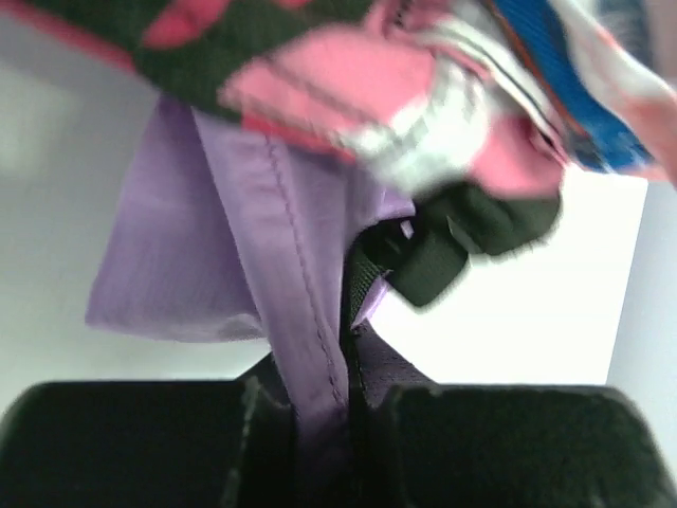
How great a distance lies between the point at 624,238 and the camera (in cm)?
51.9

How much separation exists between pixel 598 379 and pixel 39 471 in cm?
63.4

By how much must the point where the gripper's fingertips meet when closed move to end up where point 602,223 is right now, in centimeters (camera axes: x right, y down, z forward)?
(28.0, -5.6, 28.9)

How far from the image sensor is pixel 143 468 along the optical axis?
30 millimetres

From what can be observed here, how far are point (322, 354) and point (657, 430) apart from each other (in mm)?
759

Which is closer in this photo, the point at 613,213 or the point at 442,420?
the point at 442,420

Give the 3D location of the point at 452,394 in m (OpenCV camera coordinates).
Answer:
(0.009, 0.011, 0.033)

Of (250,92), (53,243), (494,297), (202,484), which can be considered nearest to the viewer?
(202,484)

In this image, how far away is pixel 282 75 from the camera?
0.079 m

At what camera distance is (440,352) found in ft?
0.805

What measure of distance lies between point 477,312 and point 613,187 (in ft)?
1.020

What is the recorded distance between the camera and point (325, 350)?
0.281ft

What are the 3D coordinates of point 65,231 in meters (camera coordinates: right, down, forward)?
(-0.072, -0.008, 0.107)

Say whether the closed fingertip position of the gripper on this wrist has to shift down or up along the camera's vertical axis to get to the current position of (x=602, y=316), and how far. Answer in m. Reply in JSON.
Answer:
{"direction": "down", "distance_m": 0.051}

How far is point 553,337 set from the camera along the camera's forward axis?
0.379 m

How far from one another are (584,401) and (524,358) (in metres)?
0.338

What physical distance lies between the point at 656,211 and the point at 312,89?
76.3 centimetres

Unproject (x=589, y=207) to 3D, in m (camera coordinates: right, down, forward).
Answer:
(0.241, -0.051, 0.399)

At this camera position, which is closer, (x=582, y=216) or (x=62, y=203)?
(x=62, y=203)

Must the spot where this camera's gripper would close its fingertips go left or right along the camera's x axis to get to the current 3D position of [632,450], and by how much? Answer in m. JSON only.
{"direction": "right", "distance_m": 0.023}

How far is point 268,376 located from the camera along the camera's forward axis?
8.1cm

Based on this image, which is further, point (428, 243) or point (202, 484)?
point (428, 243)

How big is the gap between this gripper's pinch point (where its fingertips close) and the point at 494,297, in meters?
0.168

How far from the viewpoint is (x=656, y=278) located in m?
0.644

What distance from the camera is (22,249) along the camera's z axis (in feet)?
0.334

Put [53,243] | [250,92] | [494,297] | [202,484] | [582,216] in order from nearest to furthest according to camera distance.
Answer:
[202,484] < [250,92] < [53,243] < [494,297] < [582,216]
